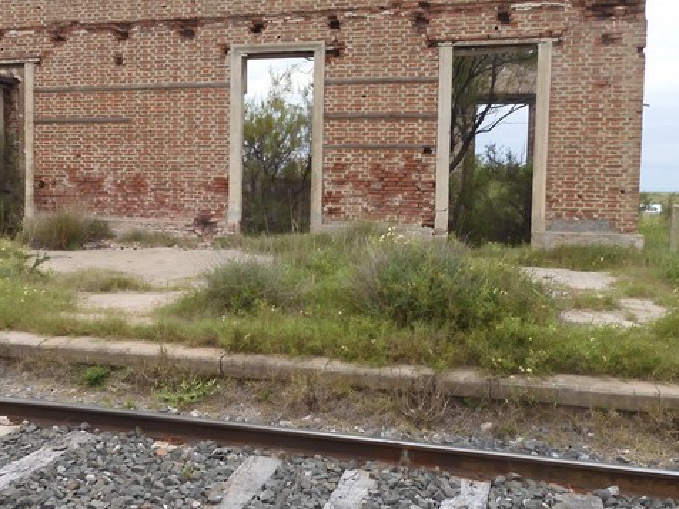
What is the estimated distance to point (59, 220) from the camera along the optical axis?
13.4 metres

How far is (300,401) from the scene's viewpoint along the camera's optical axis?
562 centimetres

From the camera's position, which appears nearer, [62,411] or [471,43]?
[62,411]

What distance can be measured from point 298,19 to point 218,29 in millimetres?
1508

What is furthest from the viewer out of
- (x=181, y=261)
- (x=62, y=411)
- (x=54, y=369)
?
(x=181, y=261)

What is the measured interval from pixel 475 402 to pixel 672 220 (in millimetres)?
8660

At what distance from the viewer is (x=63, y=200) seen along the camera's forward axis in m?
14.5

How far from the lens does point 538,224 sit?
42.4 ft

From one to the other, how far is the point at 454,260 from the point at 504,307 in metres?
0.66

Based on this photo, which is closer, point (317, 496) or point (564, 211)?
point (317, 496)

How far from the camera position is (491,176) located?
16.3 meters

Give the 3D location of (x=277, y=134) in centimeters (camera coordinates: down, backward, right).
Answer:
(-291, -1838, -151)

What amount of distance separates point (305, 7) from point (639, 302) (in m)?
7.71

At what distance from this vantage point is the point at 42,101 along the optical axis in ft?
47.3

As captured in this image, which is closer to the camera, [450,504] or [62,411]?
[450,504]

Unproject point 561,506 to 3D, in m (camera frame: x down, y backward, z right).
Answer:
(1.30, -4.11, 1.13)

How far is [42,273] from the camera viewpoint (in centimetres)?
946

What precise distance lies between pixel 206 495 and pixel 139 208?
10800 mm

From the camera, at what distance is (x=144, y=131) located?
552 inches

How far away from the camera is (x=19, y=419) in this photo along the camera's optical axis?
517 centimetres

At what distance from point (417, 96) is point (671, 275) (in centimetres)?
500

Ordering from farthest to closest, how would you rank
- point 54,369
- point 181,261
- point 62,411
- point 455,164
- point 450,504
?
point 455,164 → point 181,261 → point 54,369 → point 62,411 → point 450,504

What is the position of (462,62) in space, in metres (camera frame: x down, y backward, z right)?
(-4.15, -16.70, 2.63)
